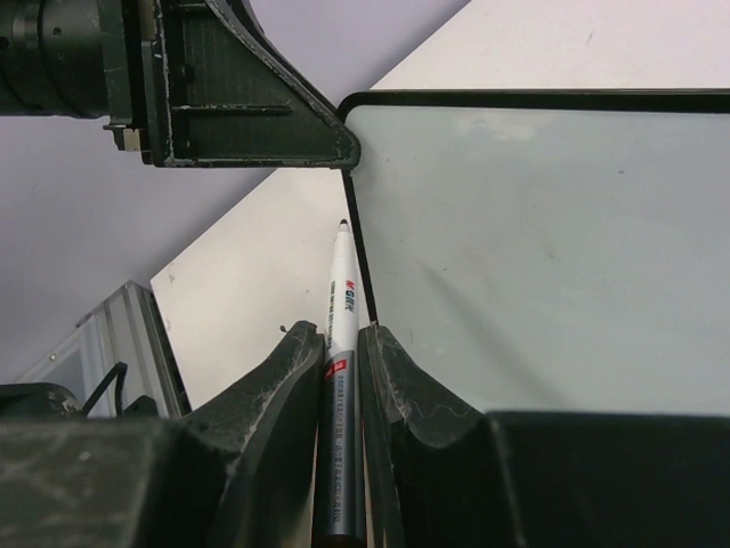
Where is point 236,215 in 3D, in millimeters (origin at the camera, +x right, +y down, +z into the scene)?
(-153, -70, 585)

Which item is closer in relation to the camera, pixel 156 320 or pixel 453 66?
pixel 453 66

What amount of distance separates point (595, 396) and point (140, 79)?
0.748 ft

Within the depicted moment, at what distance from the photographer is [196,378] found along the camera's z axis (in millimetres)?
467

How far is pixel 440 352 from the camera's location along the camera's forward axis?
0.860 ft

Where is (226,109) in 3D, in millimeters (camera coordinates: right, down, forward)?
(-58, -69, 205)

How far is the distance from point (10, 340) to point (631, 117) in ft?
2.210

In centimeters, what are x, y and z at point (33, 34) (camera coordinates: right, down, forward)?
(-13.6, -9.8, 19.7)

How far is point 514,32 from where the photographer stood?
529 millimetres

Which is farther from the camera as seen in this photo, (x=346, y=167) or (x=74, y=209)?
(x=74, y=209)

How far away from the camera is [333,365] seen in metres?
0.123

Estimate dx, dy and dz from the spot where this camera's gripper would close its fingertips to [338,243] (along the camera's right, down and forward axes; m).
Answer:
(-0.003, -0.029, 0.032)

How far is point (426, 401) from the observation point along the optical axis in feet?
0.280

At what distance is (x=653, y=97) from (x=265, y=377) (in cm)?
13.4

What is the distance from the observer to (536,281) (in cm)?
20.1

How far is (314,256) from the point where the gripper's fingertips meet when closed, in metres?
0.334

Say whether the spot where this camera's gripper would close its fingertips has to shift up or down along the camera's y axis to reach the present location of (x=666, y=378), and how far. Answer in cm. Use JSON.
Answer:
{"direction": "down", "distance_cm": 2.0}

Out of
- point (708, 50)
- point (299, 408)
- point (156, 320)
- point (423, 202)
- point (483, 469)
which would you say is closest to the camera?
point (483, 469)

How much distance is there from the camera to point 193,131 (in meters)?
0.209

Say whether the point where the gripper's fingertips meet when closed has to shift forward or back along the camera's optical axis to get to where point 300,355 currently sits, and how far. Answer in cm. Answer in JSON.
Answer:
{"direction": "back", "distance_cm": 3.8}

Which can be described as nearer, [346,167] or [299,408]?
[299,408]

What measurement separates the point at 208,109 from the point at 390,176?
85 mm

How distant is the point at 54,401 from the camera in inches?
13.39

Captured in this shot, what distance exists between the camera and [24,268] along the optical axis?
537mm

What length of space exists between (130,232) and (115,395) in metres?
0.198

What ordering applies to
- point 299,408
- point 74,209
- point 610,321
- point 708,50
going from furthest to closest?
point 74,209 > point 708,50 > point 610,321 > point 299,408

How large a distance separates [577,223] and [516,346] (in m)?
0.069
